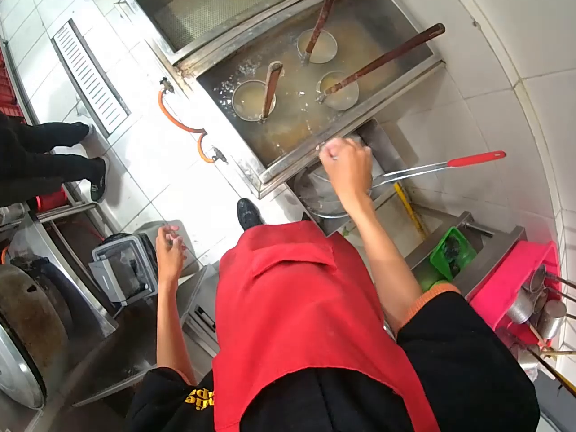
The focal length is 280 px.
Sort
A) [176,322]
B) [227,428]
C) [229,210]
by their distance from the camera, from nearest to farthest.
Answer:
[227,428]
[176,322]
[229,210]

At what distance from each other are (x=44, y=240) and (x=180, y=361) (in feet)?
2.906

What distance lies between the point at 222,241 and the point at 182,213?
10.73 inches

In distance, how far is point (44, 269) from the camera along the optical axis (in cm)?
76.8

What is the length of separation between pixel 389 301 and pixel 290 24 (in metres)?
0.628

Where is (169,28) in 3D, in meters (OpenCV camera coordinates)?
(-0.333, -0.532, 0.594)

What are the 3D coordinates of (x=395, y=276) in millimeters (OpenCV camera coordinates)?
(174, 98, 416)

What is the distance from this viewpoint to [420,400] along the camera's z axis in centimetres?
18.1

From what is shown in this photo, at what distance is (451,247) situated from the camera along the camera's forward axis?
3.144 ft

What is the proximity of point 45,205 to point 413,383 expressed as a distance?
1565mm

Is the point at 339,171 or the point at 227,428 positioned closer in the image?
the point at 227,428

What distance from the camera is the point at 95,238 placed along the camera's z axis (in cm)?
130.5

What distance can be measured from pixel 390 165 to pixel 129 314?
154.7cm

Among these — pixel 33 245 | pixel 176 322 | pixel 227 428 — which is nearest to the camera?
pixel 227 428

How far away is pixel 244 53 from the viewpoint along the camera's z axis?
0.548 meters

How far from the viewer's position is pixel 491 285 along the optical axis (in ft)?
2.126

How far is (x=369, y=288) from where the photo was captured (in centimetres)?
46.0

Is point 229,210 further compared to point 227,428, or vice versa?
point 229,210

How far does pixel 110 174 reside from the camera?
1.336 m

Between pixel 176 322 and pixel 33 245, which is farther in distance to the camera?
pixel 33 245

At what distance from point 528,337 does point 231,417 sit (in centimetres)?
105.9

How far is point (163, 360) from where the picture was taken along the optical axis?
41.1 centimetres

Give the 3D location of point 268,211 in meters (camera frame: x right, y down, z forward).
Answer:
(-0.103, -0.022, 1.482)
